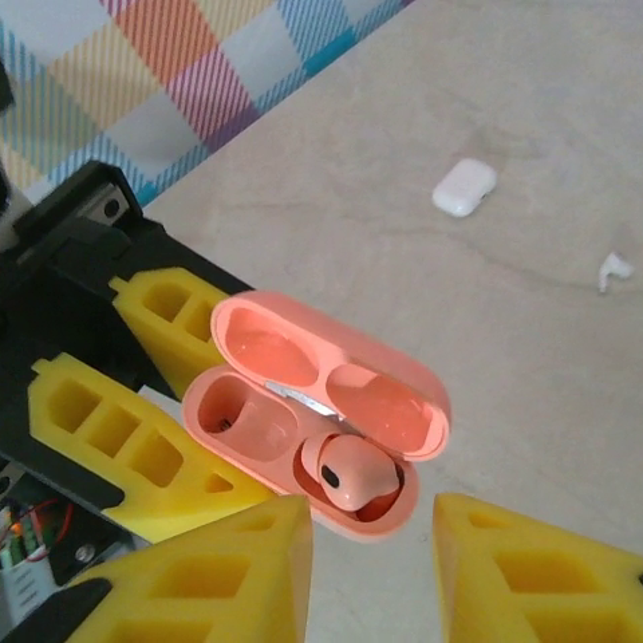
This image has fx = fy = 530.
### How far apart are the fingertips and the case?
Options: 3.9 cm | 2.2 cm
3.9 cm

### How far does the TCP still need to travel forward to reach the level of the pink earbud? Answer in cm.
1.6 cm

### Where does the pink earbud sit laterally compared with the fingertips? Answer in cm.
left by 0.3 cm

